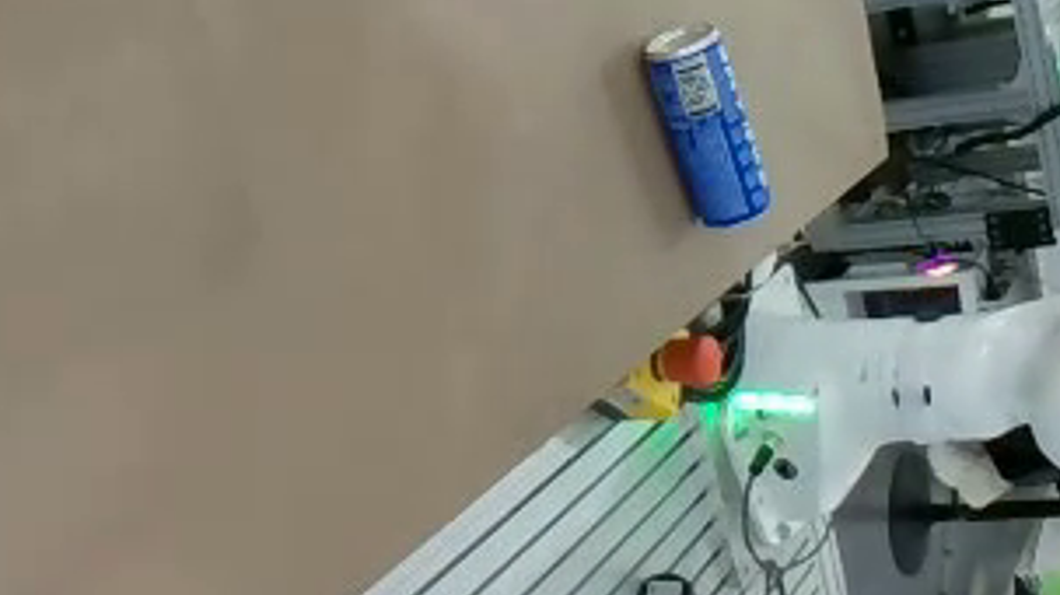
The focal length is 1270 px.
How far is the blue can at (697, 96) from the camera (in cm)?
85.3
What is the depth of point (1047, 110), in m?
2.58
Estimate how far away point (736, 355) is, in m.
1.11
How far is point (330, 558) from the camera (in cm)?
56.1
